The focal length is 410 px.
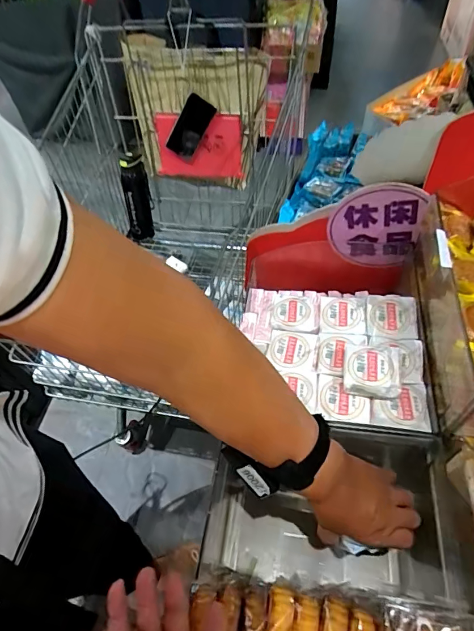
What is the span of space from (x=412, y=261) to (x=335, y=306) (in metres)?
0.159

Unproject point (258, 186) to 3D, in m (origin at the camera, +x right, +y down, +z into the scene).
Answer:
(0.060, -0.358, 1.131)

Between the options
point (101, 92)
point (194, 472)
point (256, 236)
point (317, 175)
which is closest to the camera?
point (256, 236)

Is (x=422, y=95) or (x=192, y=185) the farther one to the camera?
(x=192, y=185)

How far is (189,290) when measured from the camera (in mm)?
295

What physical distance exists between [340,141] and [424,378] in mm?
536

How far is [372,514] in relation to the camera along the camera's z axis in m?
0.413

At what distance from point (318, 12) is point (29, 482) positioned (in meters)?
2.075

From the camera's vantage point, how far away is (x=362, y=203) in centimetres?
57.0

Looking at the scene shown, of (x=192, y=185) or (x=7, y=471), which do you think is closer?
(x=7, y=471)

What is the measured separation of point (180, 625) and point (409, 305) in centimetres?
44.1

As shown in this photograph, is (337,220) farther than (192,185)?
No

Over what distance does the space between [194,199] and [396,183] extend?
29.43 inches

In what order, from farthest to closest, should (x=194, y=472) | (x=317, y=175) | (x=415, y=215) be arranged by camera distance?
(x=194, y=472) > (x=317, y=175) > (x=415, y=215)

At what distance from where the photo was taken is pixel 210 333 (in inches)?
11.77

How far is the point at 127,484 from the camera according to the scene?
1199 mm

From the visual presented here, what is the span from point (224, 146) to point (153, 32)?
0.307 meters

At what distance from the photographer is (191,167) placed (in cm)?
113.1

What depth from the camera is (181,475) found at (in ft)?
4.006

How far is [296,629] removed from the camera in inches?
14.70

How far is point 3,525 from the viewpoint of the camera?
0.351 metres

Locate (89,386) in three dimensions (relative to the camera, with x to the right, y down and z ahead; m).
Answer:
(-0.277, 0.133, 0.765)

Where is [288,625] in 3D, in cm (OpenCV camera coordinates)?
(4.7, 28.4, 37.5)
